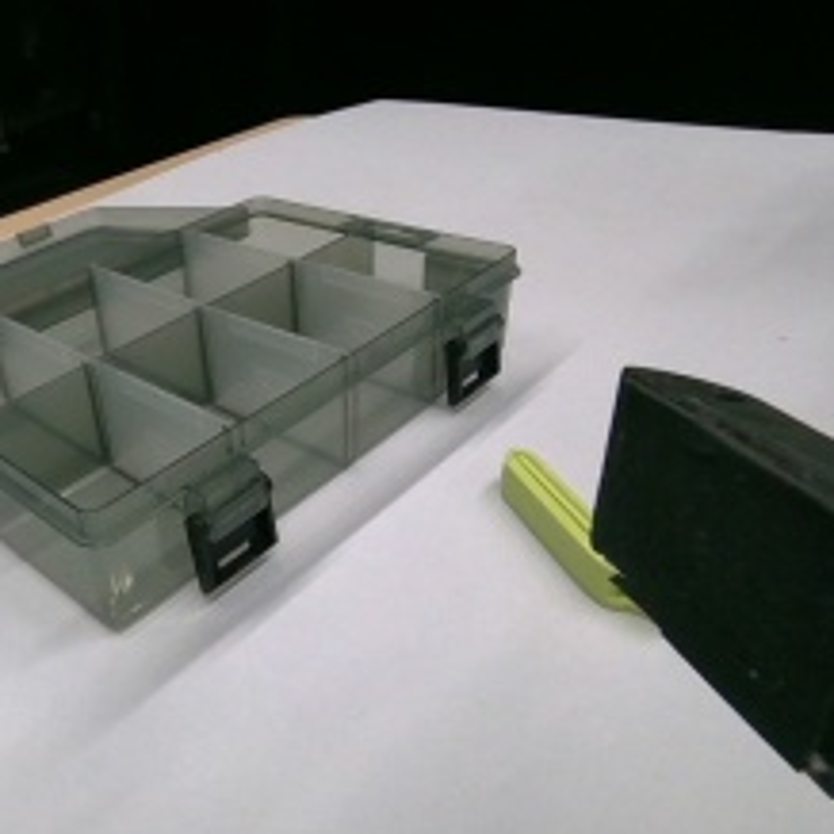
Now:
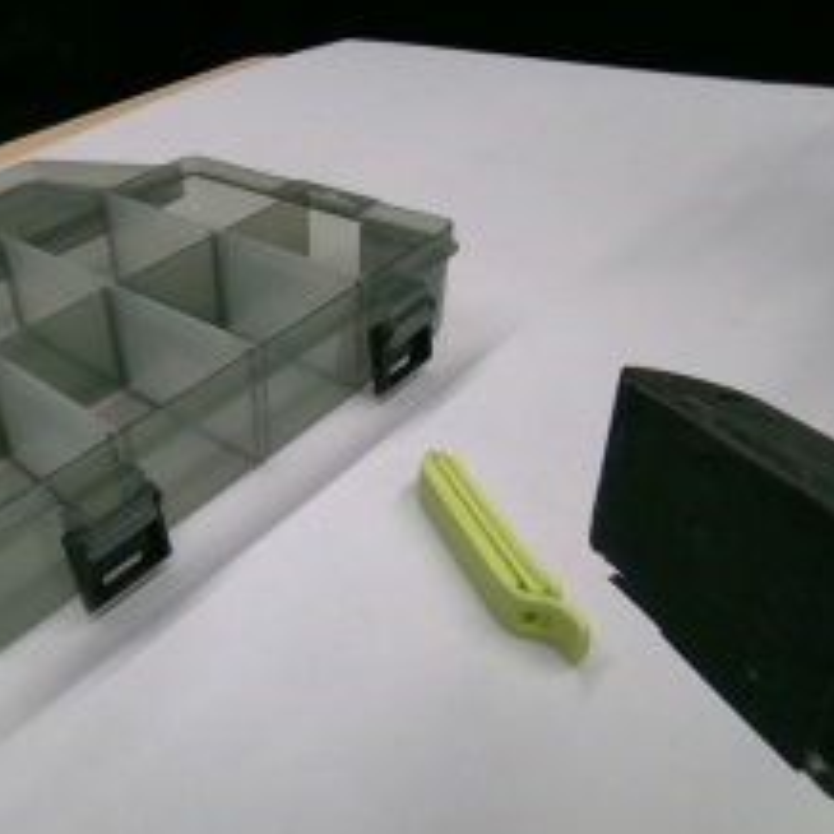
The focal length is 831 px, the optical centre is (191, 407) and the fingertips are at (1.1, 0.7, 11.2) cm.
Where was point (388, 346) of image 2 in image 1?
[463, 358]
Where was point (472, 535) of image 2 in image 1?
[562, 522]
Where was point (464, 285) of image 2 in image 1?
[521, 311]
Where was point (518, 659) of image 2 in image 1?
[613, 630]
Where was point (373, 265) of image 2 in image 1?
[442, 288]
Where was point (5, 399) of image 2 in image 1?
[111, 405]
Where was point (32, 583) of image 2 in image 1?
[151, 567]
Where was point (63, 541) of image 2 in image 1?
[186, 524]
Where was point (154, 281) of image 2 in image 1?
[238, 304]
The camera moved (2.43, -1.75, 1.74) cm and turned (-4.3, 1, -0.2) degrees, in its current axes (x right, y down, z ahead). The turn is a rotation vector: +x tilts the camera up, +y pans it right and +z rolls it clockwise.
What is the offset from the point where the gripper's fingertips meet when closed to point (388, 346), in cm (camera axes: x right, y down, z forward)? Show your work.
In image 1: (463, 358)
Lens distortion: small
With the camera's turn undone = (463, 358) rotated by (4.3, -1, 0.2) degrees = (449, 296)
Shift in x = 449 - 388 = 61 px
Pixels from centre = 449 - 191 = 258 px
Depth = (focal length · move right - pixels from centre · move ahead) / shift = (831 · 2.43 - 258 · 1.74) / 61 = (2019.33 - 448.92) / 61 = 1570.41 / 61 = 25.7 cm
Right of the camera = (x - centre x) · depth / focal length = (388 - 191) · 25.7 / 831 = 6.1 cm
Down from the camera = (y - centre y) · depth / focal length = (346 - 407) · 25.7 / 831 = -1.9 cm
From the fingertips = (right, down, depth) - fingertips = (6.1, -1.9, 25.7) - (1.1, 0.7, 11.2) = (5.0, -2.6, 14.5) cm
Would the fingertips close on that exact spot? no
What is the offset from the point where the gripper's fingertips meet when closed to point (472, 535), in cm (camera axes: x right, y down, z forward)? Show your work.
In image 1: (562, 522)
Lens distortion: small
With the camera's turn undone = (562, 522) rotated by (4.3, -1, 0.2) degrees = (542, 460)
Shift in y = 460 - 535 = -75 px
Pixels from centre = 460 - 407 = 53 px
Depth = (focal length · move down - pixels from centre · move ahead) / shift = (831 · (-1.75) - 53 · 1.74) / (-75) = (-1454.25 - 92.22) / (-75) = -1546.47 / (-75) = 20.6 cm
Right of the camera = (x - centre x) · depth / focal length = (472 - 191) · 20.6 / 831 = 7.0 cm
Down from the camera = (y - centre y) · depth / focal length = (535 - 407) · 20.6 / 831 = 3.2 cm
From the fingertips = (right, down, depth) - fingertips = (7.0, 3.2, 20.6) - (1.1, 0.7, 11.2) = (5.9, 2.5, 9.4) cm
Would the fingertips close on that exact spot? no
